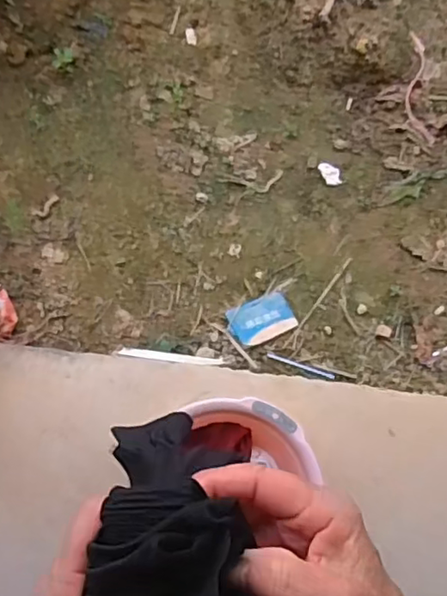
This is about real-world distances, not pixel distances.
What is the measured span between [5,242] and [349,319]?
739 mm

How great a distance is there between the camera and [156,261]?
1.314m

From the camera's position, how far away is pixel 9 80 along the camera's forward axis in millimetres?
1428

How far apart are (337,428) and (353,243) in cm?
42.4

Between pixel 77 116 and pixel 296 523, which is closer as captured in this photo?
pixel 296 523

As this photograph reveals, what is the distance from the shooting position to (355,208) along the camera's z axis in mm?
1362

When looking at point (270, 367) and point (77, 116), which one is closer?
point (270, 367)

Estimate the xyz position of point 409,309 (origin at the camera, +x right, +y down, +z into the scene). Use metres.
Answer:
(0.387, 0.029, 1.288)

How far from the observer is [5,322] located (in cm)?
123.9

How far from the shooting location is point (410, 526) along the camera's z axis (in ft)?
3.591

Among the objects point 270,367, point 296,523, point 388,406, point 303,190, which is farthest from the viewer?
point 303,190

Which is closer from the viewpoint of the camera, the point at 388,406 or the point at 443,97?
the point at 388,406

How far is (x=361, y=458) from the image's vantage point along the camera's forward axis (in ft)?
3.585

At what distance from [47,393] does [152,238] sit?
0.399m

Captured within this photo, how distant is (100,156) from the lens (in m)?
1.418

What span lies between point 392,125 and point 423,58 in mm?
152

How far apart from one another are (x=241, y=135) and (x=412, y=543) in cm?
92.4

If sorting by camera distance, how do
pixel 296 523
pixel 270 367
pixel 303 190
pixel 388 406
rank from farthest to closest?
pixel 303 190 > pixel 270 367 > pixel 388 406 > pixel 296 523

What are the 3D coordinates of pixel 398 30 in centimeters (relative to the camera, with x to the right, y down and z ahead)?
(37.6, -56.0, 142.0)

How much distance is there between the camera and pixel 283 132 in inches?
55.77

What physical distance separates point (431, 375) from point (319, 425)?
10.94 inches

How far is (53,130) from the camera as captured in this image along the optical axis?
4.668 ft

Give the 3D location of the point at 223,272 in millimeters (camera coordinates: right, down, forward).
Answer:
(0, -47, 1313)
